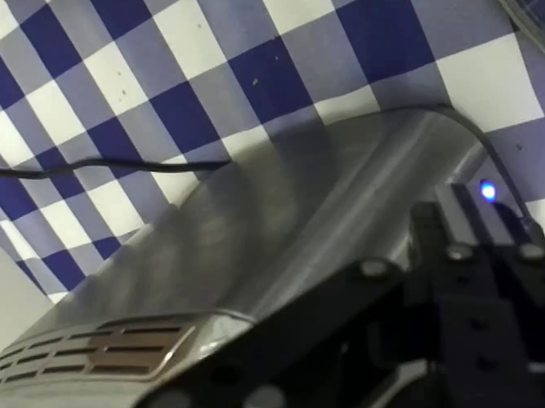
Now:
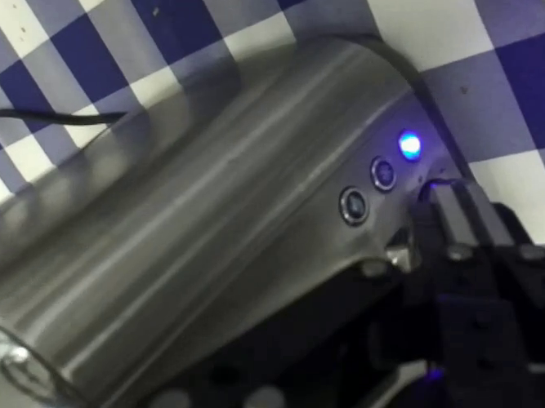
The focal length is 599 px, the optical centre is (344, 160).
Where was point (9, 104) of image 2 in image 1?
[97, 154]
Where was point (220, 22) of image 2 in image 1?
[312, 91]
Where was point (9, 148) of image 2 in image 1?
[91, 192]
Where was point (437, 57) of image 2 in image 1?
[498, 122]
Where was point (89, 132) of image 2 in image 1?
[178, 179]
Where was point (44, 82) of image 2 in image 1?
[136, 136]
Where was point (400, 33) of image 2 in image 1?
[468, 103]
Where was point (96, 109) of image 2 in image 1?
[184, 159]
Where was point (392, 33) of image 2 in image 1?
[461, 103]
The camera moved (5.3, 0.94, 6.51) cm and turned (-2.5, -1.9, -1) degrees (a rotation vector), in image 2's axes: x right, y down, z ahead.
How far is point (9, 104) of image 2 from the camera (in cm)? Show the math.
In image 1: (97, 154)
Lens distortion: small
Corrected for the turn = (97, 154) rotated by (2.5, 1.9, 1) degrees = (120, 124)
Disparity in x = 120 - 9 = 111 px
Pixels from centre = 120 - 344 = -224 px
Depth = (focal length × move right - pixels from centre × move ahead) / disparity = (599 × 5.3 - (-224) × 6.51) / 111 = (3174.7 - (-1458.24)) / 111 = 4632.94 / 111 = 41.7 cm
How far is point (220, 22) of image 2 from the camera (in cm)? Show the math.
In image 1: (312, 91)
Lens distortion: small
Corrected for the turn = (312, 91) rotated by (2.5, 1.9, 1) degrees = (333, 64)
Disparity in x = 333 - 220 = 113 px
Pixels from centre = 333 - 344 = -11 px
Depth = (focal length × move right - pixels from centre × move ahead) / disparity = (599 × 5.3 - (-11) × 6.51) / 113 = (3174.7 - (-71.61)) / 113 = 3246.31 / 113 = 28.7 cm
